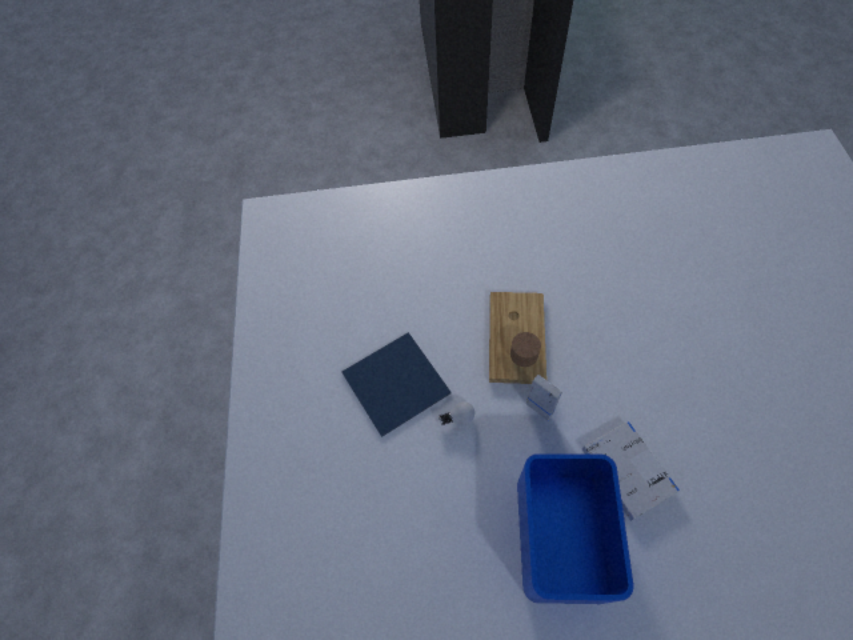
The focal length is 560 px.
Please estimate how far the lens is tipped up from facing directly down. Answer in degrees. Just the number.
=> 29
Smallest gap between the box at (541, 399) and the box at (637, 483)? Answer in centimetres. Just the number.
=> 4.3
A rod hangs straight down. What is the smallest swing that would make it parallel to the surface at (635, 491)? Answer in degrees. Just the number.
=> 90
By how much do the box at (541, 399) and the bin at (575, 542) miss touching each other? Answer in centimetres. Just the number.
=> 5.3
